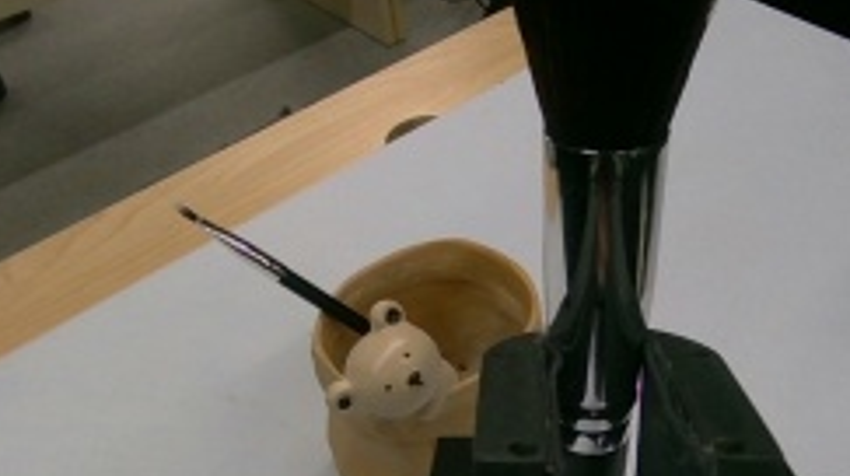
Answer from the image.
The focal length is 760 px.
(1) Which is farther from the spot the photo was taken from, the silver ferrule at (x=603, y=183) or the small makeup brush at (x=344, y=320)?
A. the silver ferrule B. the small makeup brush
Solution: B.
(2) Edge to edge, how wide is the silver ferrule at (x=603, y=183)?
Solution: 0.5 inches.
